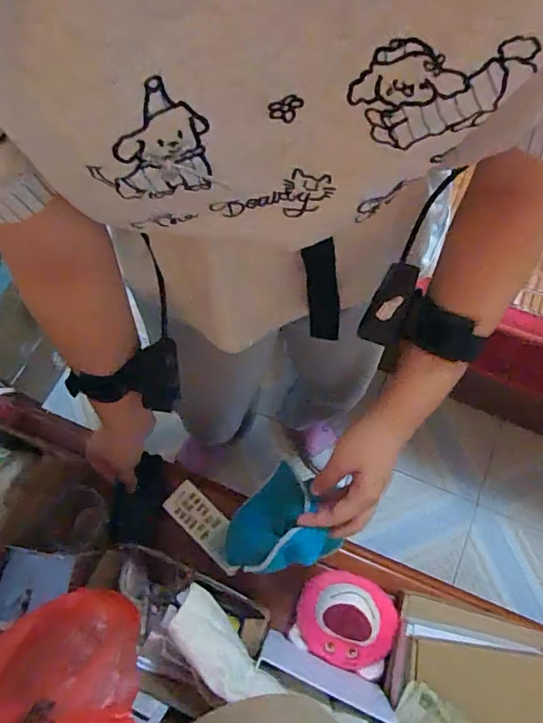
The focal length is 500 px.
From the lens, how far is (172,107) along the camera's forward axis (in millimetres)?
226

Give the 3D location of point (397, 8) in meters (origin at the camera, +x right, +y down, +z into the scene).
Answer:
(0.050, -0.140, 0.201)

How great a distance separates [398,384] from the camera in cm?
41.4

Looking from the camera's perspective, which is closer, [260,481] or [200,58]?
[200,58]

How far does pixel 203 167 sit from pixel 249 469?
95.7cm

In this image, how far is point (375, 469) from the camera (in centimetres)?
42.2

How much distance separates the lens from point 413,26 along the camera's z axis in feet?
0.68

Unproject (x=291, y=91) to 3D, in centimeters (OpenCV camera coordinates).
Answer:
(1.0, -12.7, 24.0)

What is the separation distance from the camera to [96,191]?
0.28 metres

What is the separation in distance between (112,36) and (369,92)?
0.12 meters

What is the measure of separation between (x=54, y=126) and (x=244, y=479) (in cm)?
99.5

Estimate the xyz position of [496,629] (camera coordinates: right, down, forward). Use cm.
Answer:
(26.3, 31.4, 56.2)

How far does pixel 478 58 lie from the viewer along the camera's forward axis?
208 millimetres

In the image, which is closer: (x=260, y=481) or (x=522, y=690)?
(x=522, y=690)

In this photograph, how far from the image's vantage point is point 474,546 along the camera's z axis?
1132 millimetres

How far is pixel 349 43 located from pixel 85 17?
0.11 metres

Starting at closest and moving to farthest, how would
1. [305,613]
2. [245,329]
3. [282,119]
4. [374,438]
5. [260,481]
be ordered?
[282,119] → [374,438] → [245,329] → [305,613] → [260,481]

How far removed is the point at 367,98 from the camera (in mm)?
243

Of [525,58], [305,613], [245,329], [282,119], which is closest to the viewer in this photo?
[525,58]

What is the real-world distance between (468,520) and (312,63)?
115.3 cm

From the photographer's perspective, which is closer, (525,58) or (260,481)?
(525,58)

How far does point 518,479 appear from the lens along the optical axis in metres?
1.18

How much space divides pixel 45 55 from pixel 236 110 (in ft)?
0.28
